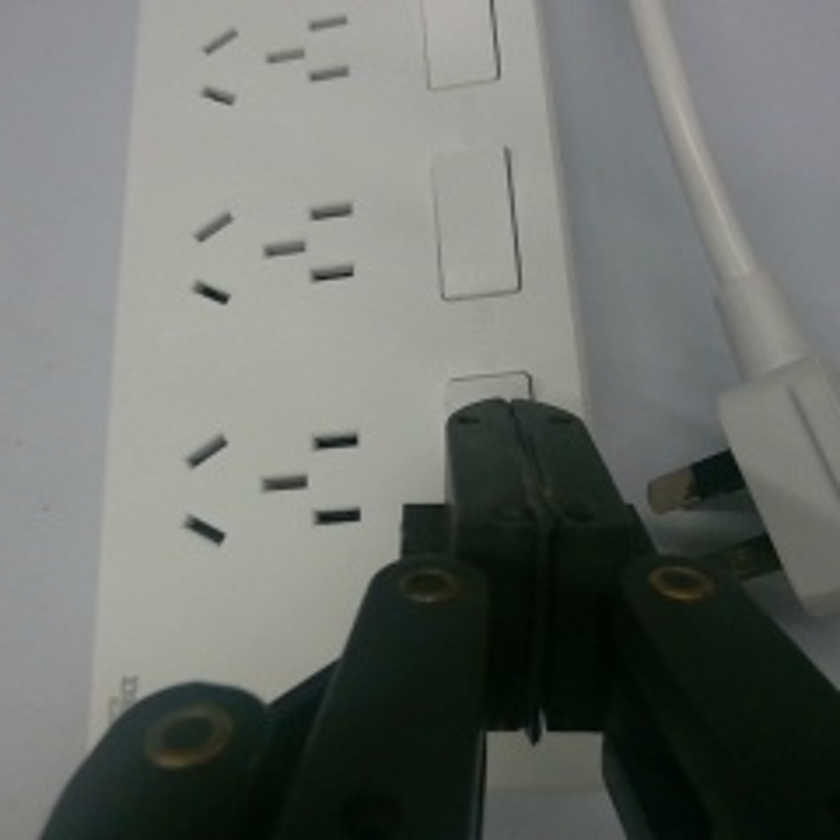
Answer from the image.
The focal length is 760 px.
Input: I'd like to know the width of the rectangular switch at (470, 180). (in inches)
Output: About 0.5 inches.
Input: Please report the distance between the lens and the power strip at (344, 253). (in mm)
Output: About 136 millimeters.
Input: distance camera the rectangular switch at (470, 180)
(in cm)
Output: About 13.5 centimeters.
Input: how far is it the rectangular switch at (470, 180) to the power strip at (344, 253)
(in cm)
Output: About 2.6 centimeters.
